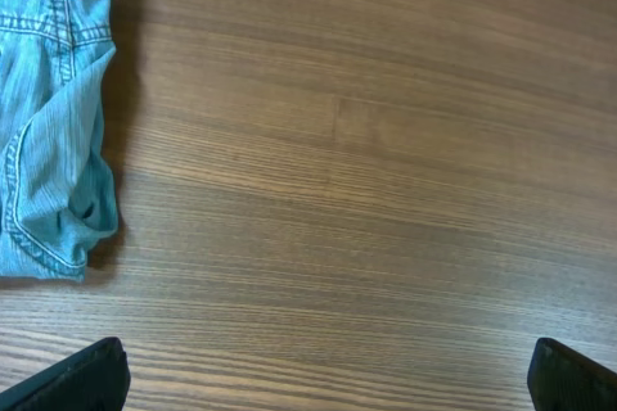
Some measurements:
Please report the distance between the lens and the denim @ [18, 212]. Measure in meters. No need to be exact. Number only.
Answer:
0.23
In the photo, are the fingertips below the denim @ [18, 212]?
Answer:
yes
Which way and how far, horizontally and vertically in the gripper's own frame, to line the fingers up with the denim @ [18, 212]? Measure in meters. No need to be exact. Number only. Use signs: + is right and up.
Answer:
(-0.18, -0.03)
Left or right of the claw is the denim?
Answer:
left
